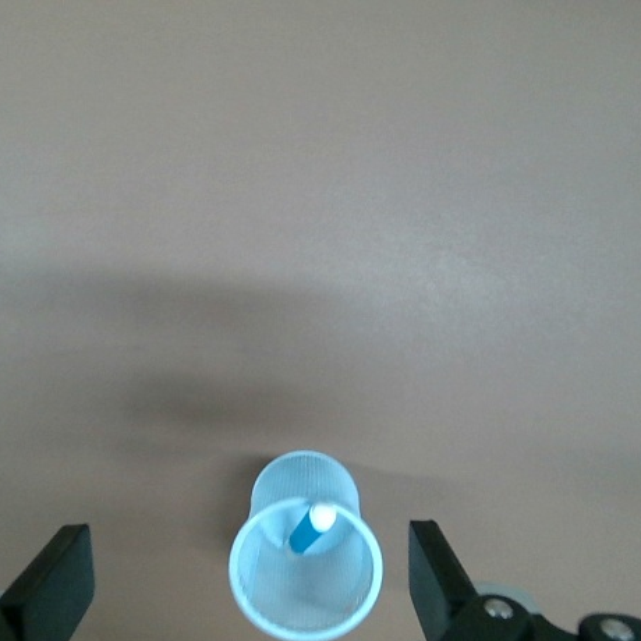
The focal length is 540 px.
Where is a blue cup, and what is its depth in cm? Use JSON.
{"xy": [304, 565], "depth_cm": 38.7}
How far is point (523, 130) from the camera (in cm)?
37.6
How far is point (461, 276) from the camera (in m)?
0.388
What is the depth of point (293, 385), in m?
0.403
